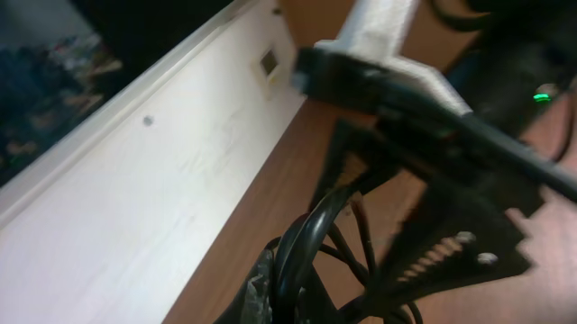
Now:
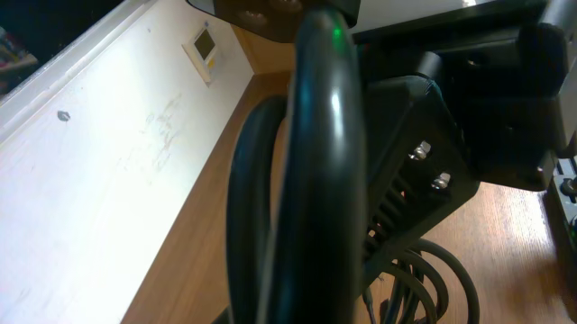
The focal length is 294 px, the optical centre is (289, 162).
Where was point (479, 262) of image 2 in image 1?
[532, 306]
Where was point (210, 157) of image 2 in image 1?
[263, 166]
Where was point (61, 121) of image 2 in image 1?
[146, 126]
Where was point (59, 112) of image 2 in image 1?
[145, 118]
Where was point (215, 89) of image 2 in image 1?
[273, 104]
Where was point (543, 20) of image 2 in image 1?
moved
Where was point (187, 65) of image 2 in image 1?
[251, 81]
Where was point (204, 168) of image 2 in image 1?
[256, 177]
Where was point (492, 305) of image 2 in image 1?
out of view
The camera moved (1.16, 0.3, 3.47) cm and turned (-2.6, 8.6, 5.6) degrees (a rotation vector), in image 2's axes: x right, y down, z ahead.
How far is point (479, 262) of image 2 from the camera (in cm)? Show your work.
Same point in image 1: (532, 306)
Lens distortion: small
Without the rotation = (532, 306) rotated by (2.6, -8.6, -5.6) degrees = (472, 257)
Parallax in x = 472 - 479 = -7 px, too small to triangulate
Depth by eye: about 44.6 cm
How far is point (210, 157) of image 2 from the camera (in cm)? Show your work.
Same point in image 1: (263, 166)
Lens distortion: small
Without the rotation = (263, 166) rotated by (2.6, -8.6, -5.6) degrees = (218, 157)
Parallax in x = 218 - 210 = 8 px, too small to triangulate
Depth by eye: about 82.9 cm
